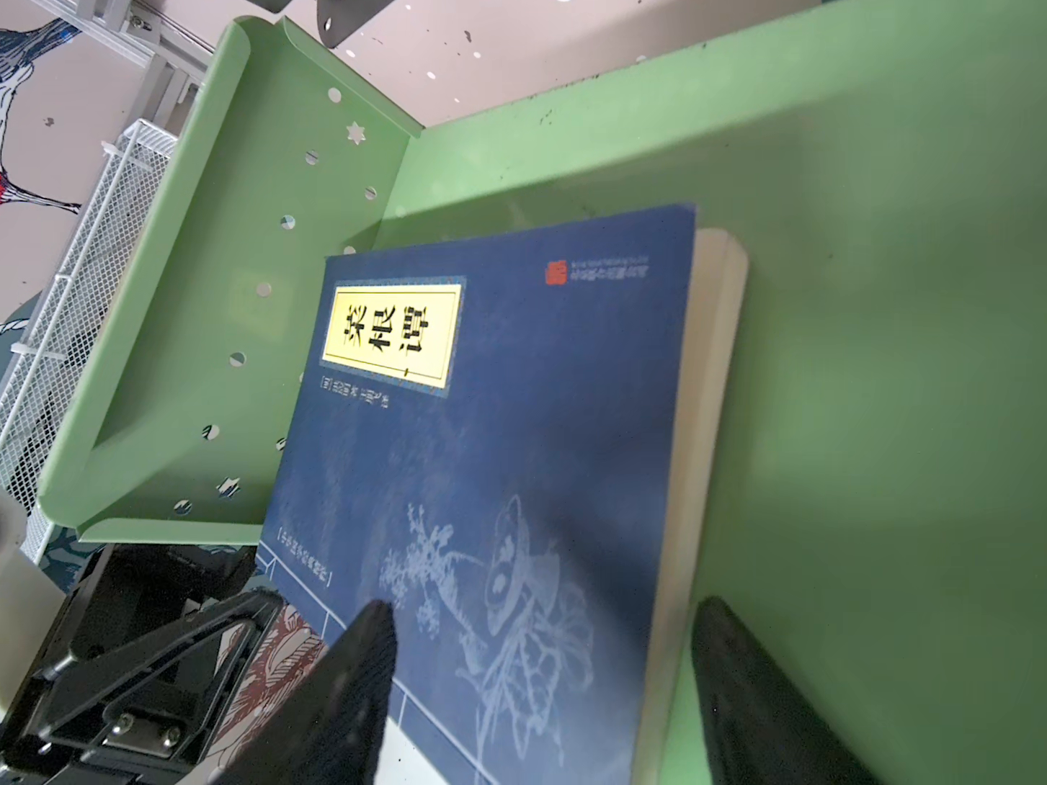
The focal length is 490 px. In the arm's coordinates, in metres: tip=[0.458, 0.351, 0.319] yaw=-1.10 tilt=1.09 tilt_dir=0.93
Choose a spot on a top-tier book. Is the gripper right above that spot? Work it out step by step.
Top-tier book: pixel (494, 446)
Going straight down, the gripper lands at: (564, 621)
Gap right in the image ≈ -0.016 m
Gap up in the image ≈ 0.036 m
Image right, in the arm's axes = (cos(yaw), sin(yaw)) = (cos(-1.10), sin(-1.10)) = (0.454, -0.891)
Image up, in the arm's axes = (-sin(yaw), cos(yaw)) = (0.891, 0.454)
Move = gap right × image right + gap up × image up = -0.016 × (0.454, -0.891) + 0.036 × (0.891, 0.454) = (0.025, 0.031) m
Target = tip + move = (0.458, 0.351) + (0.025, 0.031) = (0.483, 0.382) m
Distance to move = √(0.025² + 0.031²) = 0.040 m
Lined up (within 0.02 m)? 0.040 ≥ 0.02, so no
